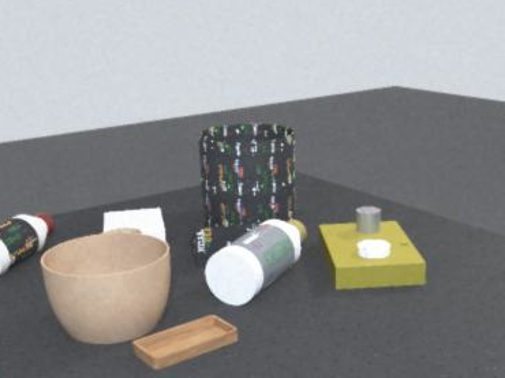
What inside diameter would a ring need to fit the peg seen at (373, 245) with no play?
3.4 centimeters
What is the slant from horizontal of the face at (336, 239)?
0°
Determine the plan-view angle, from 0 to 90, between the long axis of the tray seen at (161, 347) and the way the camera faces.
55°
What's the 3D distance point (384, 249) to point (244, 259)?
15.9 centimeters
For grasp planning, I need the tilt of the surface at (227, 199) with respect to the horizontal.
90°
